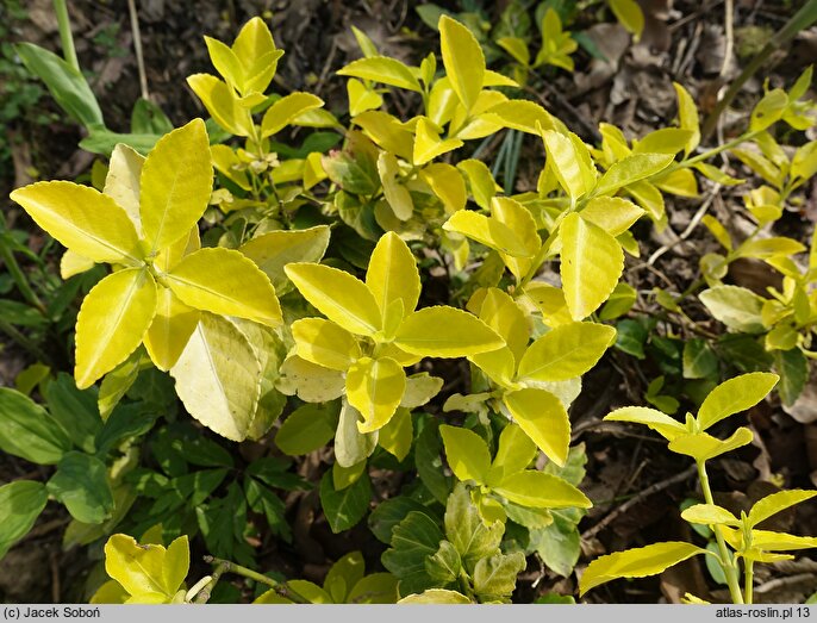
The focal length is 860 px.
Let's figure out how wide the small yellow-green leaflet at column 175, row 185 is. About 2.2 centimeters
Guess how far the small yellow-green leaflet at column 175, row 185 is from the lens. About 27.1 centimeters
How long is the small yellow-green leaflet at column 175, row 185 in actual size? About 4.3 centimeters
